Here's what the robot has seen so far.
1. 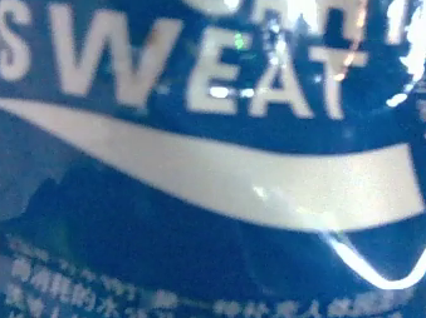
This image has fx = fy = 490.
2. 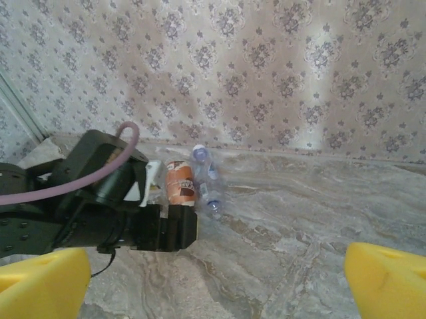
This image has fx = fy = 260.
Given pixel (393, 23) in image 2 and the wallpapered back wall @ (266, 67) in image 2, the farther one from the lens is the wallpapered back wall @ (266, 67) in image 2.
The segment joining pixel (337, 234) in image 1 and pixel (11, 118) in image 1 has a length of four centimetres.
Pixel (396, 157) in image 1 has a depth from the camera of six centimetres.
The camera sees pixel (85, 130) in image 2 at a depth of eighty centimetres.
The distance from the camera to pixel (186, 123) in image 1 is six centimetres.
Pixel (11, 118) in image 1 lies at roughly six centimetres from the camera.
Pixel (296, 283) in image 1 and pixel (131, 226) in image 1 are two centimetres apart.
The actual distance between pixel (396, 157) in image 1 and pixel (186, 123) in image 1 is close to three centimetres.
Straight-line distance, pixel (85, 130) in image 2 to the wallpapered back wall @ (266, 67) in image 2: fifty-eight centimetres.
